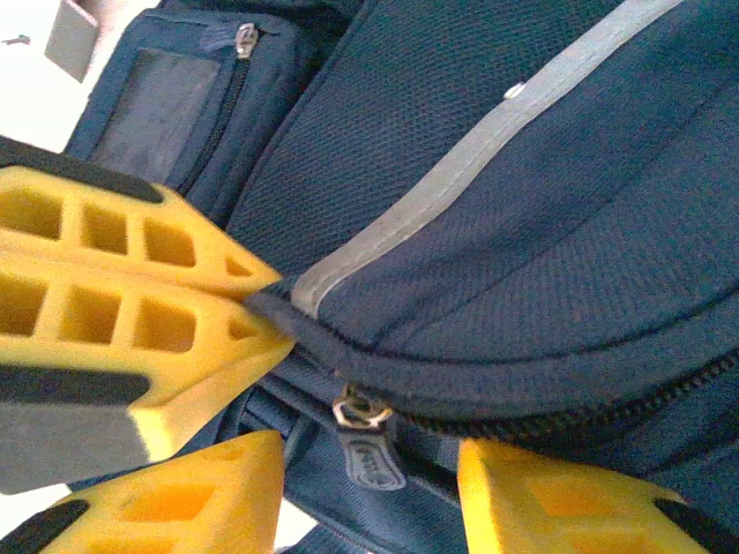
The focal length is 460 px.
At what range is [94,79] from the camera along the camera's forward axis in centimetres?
39.7

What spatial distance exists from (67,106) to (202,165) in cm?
32.5

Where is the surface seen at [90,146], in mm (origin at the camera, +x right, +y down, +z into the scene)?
(-134, -65, 216)

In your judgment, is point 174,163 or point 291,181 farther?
point 174,163

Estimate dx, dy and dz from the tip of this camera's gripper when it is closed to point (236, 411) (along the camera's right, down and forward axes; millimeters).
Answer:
(-44, 7, 54)

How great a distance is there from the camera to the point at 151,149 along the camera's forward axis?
0.197 metres

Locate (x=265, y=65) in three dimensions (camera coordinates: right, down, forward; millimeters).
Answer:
(-41, -85, 177)

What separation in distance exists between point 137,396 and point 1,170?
0.048 metres

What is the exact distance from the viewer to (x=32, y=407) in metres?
0.065

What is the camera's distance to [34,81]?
38.9 cm

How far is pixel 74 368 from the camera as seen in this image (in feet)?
0.232

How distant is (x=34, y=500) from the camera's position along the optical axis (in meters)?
0.288

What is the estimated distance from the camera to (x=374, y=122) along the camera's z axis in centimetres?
13.6

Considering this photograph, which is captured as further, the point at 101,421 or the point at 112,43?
the point at 112,43

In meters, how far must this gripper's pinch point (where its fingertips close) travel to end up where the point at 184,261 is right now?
0.058

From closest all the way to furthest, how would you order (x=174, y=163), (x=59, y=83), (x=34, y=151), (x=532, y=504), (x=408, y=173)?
(x=532, y=504) < (x=34, y=151) < (x=408, y=173) < (x=174, y=163) < (x=59, y=83)

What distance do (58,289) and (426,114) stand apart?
9.9cm

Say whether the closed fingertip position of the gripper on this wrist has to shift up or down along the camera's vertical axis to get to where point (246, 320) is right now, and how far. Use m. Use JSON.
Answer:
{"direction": "up", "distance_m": 0.027}

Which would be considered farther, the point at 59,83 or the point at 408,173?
the point at 59,83

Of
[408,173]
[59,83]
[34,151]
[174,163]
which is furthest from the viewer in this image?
[59,83]

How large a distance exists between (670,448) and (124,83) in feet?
0.838

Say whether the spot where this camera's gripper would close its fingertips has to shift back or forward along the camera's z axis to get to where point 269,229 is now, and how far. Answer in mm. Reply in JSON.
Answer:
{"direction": "forward", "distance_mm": 50}

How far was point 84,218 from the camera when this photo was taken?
0.287ft

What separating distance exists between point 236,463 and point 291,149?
0.104m

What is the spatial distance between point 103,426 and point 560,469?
7.6 centimetres

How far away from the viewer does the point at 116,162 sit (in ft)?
0.673

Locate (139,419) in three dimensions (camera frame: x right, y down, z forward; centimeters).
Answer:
(-3.9, 2.3, 7.7)
